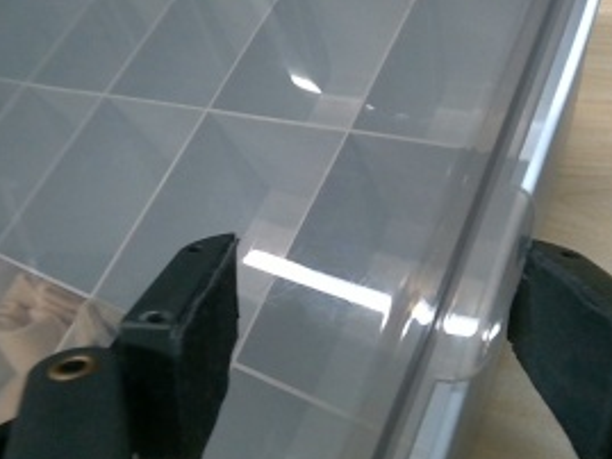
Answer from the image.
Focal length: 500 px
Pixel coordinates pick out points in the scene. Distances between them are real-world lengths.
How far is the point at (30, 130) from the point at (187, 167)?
Roughly 92 millimeters

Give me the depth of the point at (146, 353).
Roughly 69 millimeters

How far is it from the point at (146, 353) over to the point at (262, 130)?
Roughly 145 millimeters

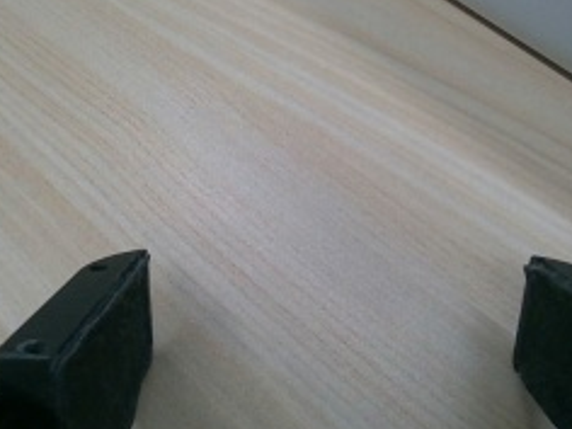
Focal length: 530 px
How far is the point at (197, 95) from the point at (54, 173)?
Roughly 42 millimeters

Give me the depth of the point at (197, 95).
Roughly 145 millimeters

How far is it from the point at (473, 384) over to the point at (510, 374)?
Roughly 8 millimeters

